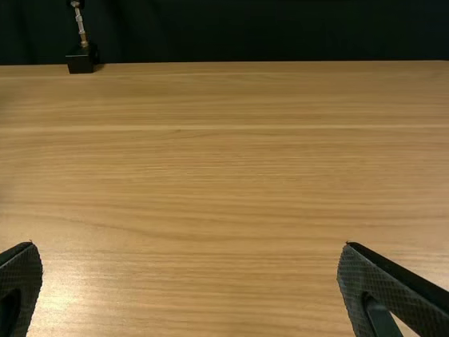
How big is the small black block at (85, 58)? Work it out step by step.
True size ≈ 6.2 cm
Endpoints: (67, 62), (98, 56)
Apparent size = √((98 - 67)² + (62 - 56)²) = 32 px
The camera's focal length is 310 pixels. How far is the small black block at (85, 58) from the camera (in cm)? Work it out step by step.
Distance from the camera = focal length · true size / apparent size = 310 · 6.2 / 32 = 60.1 cm
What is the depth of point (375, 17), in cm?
61.5
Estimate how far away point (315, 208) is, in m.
0.297
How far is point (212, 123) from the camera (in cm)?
42.3
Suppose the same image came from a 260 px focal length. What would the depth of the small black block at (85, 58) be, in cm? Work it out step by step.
Distance from the camera = focal length · true size / apparent size = 260 · 6.2 / 32 = 50.4 cm
